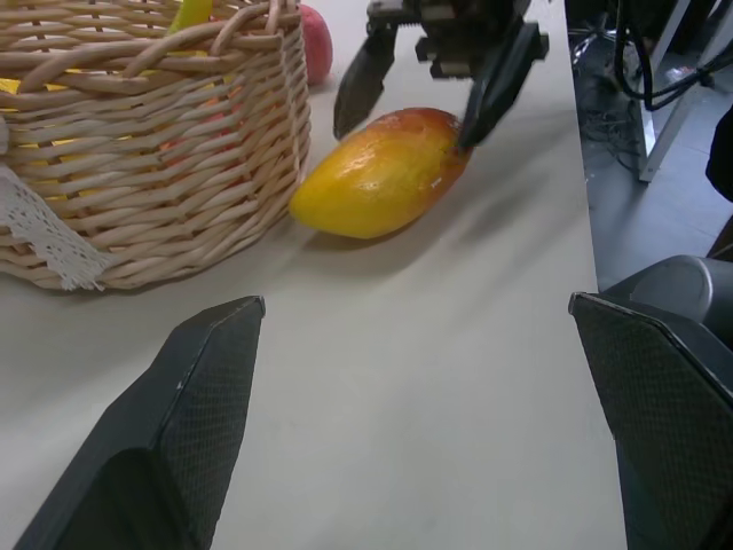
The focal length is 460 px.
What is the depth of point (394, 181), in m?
0.218
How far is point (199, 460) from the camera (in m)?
0.066
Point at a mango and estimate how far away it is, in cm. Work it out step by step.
Pixel: (391, 171)
Opposite edges: (346, 139), (421, 213)
Size in pixels = √((421 - 346)² + (213 - 139)²) = 105 px
True size ≈ 5.4 cm
Distance from the camera = focal length × true size / size in pixels = 460 × 5.4 / 105 = 23.7 cm
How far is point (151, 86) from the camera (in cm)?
16.4
